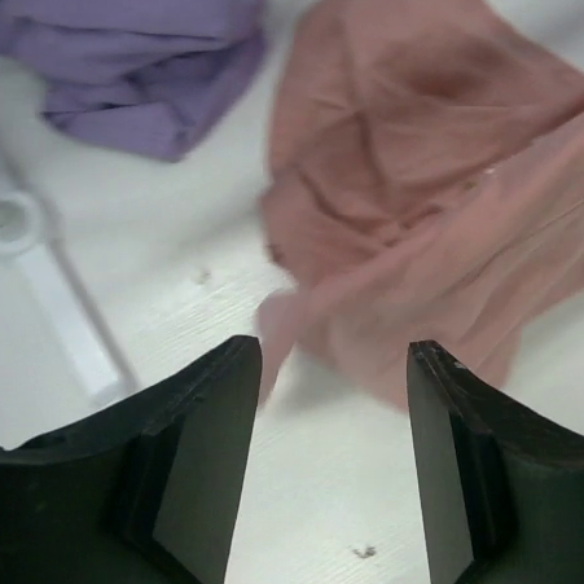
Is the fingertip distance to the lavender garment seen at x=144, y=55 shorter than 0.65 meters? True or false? True.
